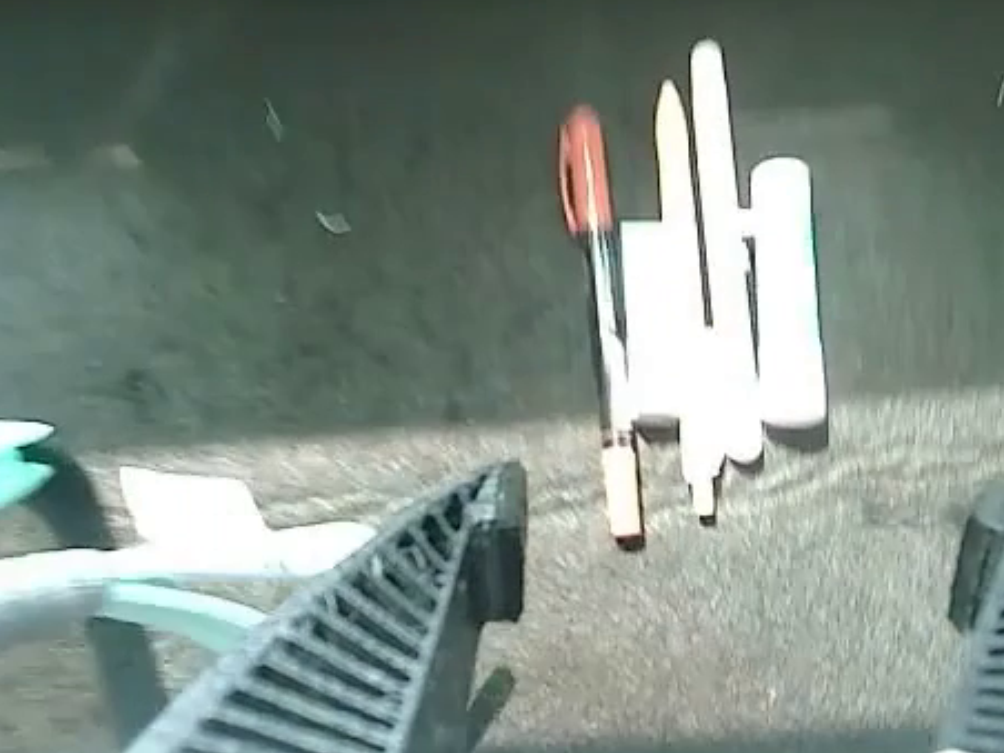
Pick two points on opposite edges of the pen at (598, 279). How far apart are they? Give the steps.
True span ~ 13.9 cm
Opposite edges: (574, 110), (637, 545)
Span in the image = sqrt((637 - 574)**2 + (545 - 110)**2) = 440 px
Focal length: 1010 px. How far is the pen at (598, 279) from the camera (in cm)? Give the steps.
Depth = focal length * true span / span in the image = 1010 * 13.9 / 440 = 31.9 cm
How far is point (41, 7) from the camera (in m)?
0.329
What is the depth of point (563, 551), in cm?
28.3
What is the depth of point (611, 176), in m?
0.320
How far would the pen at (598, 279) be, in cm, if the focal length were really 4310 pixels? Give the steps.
Depth = focal length * true span / span in the image = 4310 * 13.9 / 440 = 136.2 cm
